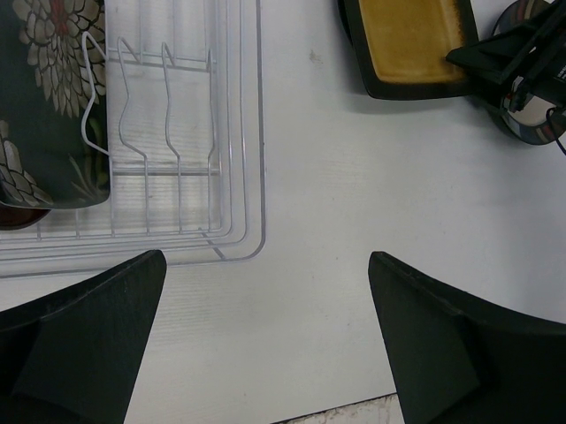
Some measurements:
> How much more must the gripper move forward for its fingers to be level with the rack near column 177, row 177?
~17.8 cm
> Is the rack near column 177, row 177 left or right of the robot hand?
left
